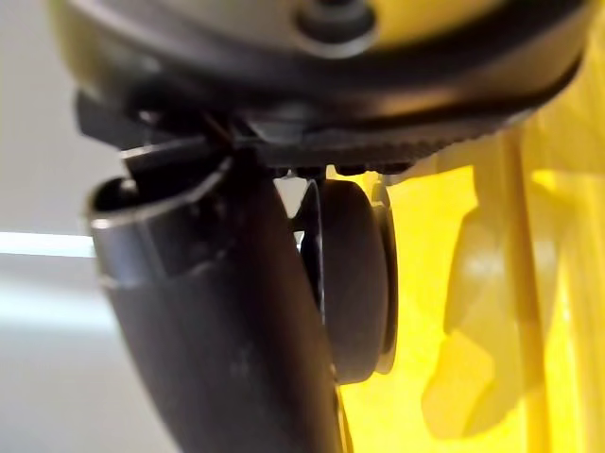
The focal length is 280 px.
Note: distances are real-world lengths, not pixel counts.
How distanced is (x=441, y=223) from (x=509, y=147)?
0.121ft

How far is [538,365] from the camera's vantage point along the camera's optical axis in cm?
9.8

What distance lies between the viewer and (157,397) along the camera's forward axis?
0.061m

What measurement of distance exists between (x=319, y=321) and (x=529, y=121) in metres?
0.100

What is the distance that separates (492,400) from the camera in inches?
4.35

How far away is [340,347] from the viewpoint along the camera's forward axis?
0.425 feet

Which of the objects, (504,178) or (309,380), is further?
(504,178)

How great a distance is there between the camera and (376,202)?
15.7 cm

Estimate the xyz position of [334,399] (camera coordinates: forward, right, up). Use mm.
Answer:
(78, 7, -46)

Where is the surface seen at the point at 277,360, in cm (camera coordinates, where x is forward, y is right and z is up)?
(6.1, -0.7, -2.7)

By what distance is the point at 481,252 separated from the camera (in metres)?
0.106

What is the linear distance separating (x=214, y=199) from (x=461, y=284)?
4.05 inches

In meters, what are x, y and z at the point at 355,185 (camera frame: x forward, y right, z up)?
(0.139, 0.023, 0.022)

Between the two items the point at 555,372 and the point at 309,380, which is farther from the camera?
the point at 555,372

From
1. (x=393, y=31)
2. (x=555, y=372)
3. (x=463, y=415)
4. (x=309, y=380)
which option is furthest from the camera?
(x=463, y=415)

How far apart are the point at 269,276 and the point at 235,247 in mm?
10

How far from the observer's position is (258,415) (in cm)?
6.0

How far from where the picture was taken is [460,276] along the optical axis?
114 millimetres

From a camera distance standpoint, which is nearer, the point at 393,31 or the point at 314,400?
the point at 393,31

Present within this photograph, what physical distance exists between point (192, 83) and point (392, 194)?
117 mm

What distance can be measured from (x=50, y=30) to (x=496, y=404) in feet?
3.264

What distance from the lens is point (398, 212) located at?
0.144 m

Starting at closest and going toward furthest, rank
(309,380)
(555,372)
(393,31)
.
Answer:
(393,31) → (309,380) → (555,372)
